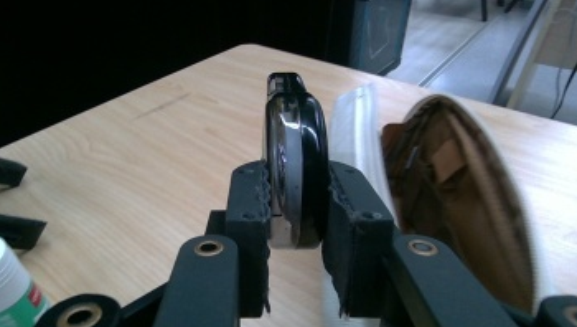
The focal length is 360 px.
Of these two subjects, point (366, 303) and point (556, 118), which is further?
point (556, 118)

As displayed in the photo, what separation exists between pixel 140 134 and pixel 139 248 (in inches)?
6.92

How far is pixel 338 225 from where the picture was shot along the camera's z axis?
0.272 feet

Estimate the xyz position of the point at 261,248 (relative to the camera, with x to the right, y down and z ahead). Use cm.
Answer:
(-0.6, 1.8, 7.5)

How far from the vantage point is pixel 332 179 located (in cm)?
9.5

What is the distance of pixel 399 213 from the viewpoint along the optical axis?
0.292 m

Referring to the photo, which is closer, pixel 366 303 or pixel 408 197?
pixel 366 303

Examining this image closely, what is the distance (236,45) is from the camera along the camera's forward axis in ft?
4.934

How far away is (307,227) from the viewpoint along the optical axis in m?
0.093

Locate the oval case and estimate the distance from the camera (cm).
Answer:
(307, 169), 9.1 cm

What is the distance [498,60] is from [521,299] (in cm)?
248.5

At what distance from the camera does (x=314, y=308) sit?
9.23 inches

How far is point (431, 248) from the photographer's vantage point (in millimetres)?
73

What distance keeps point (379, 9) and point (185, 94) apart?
1459mm

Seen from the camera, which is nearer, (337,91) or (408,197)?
(408,197)

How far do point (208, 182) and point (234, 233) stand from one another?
0.884 ft

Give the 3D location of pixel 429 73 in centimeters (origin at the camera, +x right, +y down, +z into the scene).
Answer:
(79.7, -51.0, 209.9)

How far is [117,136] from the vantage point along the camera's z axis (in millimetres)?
402
